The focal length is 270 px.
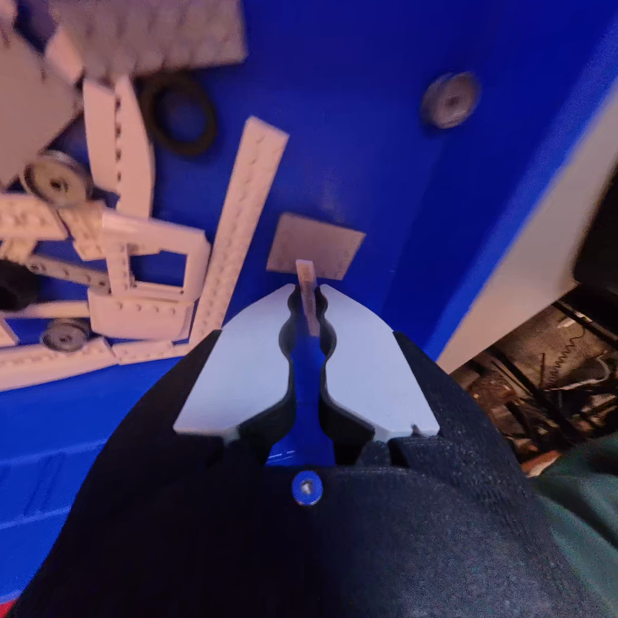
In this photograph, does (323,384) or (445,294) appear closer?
(323,384)

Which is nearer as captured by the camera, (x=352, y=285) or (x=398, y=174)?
(x=398, y=174)

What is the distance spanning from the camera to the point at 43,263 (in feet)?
0.366

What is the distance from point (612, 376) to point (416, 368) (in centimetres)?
320.4

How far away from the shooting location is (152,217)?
0.371ft

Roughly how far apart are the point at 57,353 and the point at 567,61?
0.243 metres

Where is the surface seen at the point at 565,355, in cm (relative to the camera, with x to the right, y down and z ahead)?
(205.4, 37.2, 214.1)

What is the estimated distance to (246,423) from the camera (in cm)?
6.5

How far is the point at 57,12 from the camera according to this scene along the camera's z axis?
6.7 centimetres

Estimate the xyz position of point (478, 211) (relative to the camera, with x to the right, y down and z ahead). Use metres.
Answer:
(0.073, -0.042, 0.115)

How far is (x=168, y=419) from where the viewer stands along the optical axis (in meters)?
0.066

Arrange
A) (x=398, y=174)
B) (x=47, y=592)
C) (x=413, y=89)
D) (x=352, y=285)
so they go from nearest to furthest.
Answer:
(x=47, y=592), (x=413, y=89), (x=398, y=174), (x=352, y=285)

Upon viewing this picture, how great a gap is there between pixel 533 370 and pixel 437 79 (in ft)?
9.015

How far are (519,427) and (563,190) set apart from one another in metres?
2.643

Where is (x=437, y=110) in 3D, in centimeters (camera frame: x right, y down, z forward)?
(5.3, -8.2, 10.9)

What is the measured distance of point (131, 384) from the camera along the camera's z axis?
0.167 m

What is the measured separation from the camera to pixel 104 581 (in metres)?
0.040

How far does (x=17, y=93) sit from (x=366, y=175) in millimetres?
122

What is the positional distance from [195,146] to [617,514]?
372 mm

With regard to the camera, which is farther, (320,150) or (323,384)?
(320,150)

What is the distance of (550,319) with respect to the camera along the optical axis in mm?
1766

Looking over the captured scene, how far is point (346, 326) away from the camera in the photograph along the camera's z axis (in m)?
0.098

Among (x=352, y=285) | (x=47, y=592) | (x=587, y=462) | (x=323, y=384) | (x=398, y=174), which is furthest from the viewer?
(x=587, y=462)
